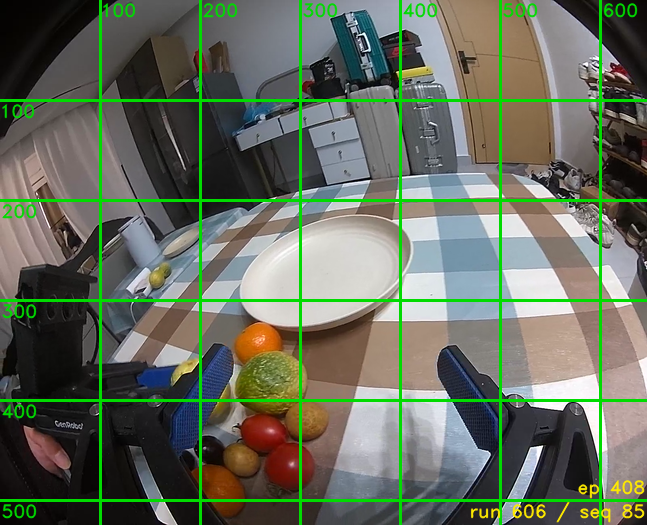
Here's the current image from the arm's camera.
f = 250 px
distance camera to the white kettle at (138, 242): 35.8 inches
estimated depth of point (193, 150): 78.5 inches
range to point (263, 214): 22.3 inches
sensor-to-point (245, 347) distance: 7.6 inches
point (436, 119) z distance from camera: 54.6 inches
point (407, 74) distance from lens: 51.6 inches
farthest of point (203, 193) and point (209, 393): point (203, 193)
